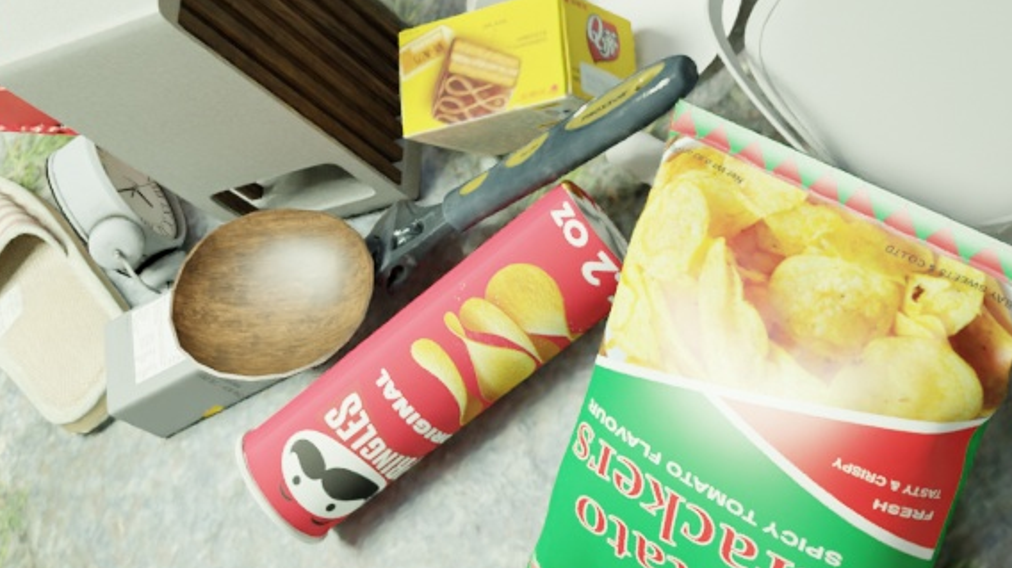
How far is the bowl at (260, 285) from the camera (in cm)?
87.9
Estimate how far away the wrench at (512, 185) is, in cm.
84.8
